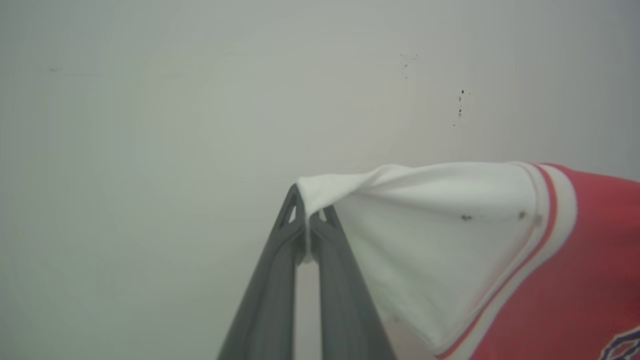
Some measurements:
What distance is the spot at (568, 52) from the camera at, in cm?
44.0 cm
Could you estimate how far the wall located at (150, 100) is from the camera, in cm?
35.2 cm
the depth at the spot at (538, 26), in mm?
422 mm
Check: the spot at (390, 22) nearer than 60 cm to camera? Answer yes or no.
yes
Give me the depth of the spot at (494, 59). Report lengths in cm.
43.5 cm
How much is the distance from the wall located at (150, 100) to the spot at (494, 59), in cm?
57.7 cm
